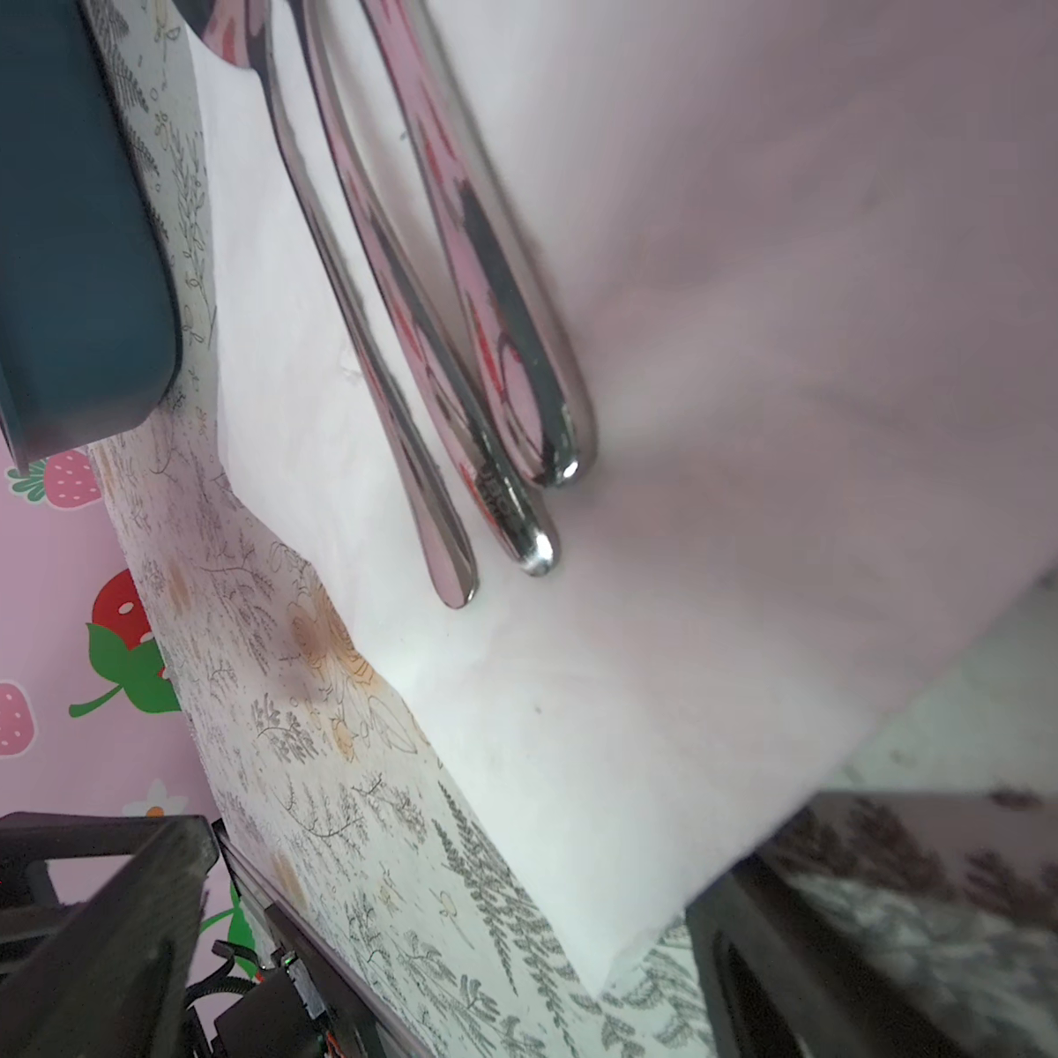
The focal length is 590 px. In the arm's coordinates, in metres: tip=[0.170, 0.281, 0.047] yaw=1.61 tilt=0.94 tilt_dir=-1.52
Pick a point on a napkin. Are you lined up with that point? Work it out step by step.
Napkin: at (914, 240)
Going straight down, the gripper lands at: (579, 749)
Error right in the picture ≈ 0.028 m
Error up in the picture ≈ 0.084 m
Picture right, in the arm's axes = (cos(yaw), sin(yaw)) = (cos(1.61), sin(1.61)) = (-0.039, 0.999)
Picture up, in the arm's axes = (-sin(yaw), cos(yaw)) = (-0.999, -0.039)
Move = error right · picture right + error up · picture up = 0.028 · (-0.039, 0.999) + 0.084 · (-0.999, -0.039) = (-0.085, 0.025) m
Target = tip + move = (0.170, 0.281) + (-0.085, 0.025) = (0.085, 0.306) m
Distance to move = √((-0.085)² + 0.025²) = 0.089 m
Lined up (within 0.02 m)? 0.089 ≥ 0.02, so no
